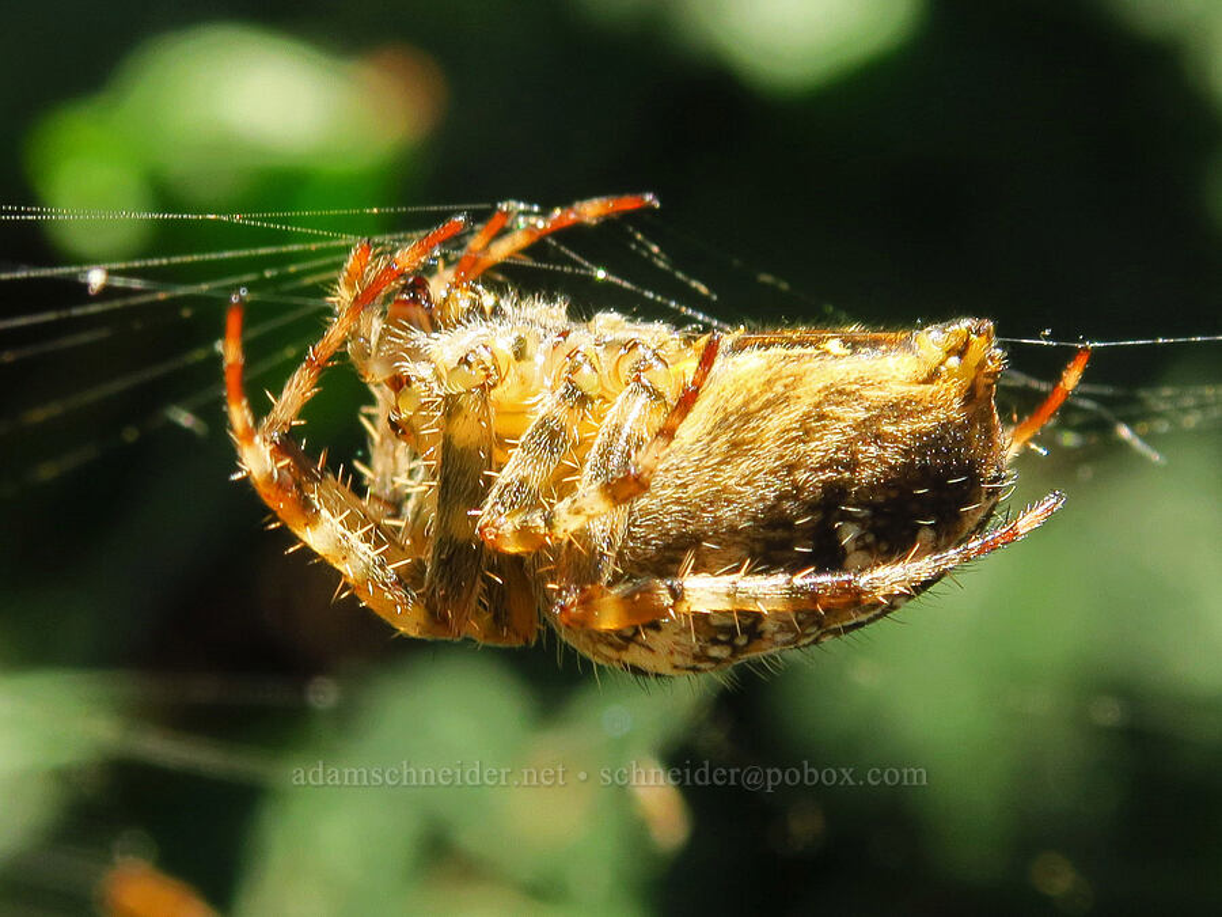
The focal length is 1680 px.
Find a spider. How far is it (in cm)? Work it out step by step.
Position in the image: (632, 459)
Edges: (231, 425), (1059, 500)
Span in pixels = sqrt((1059 - 231)^2 + (500 - 425)^2) = 831 px
True span ≈ 2.0 cm
Depth = focal length * true span / span in pixels = 1680 * 2.0 / 831 = 4.0 cm
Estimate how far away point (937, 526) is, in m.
0.04
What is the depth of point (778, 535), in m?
0.04
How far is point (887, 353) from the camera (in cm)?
4.0
